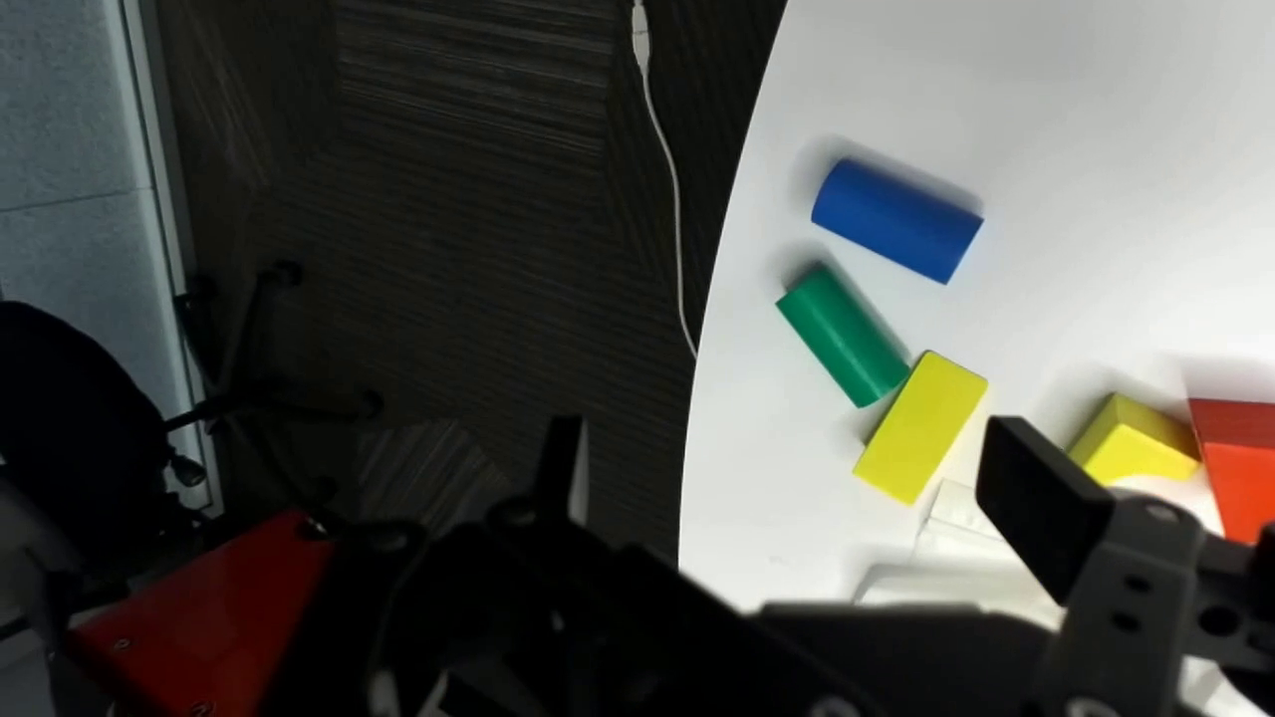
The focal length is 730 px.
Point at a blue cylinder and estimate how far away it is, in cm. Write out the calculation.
Position in the image: (874, 210)
Opposite edges: (822, 187), (964, 251)
Apparent size = sqrt((964 - 822)^2 + (251 - 187)^2) = 156 px
Physical size: about 6.0 cm
Distance = focal length * physical size / apparent size = 730 * 6.0 / 156 = 28.1 cm
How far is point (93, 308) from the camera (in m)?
1.767
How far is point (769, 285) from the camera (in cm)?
35.1
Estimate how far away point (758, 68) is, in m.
1.020
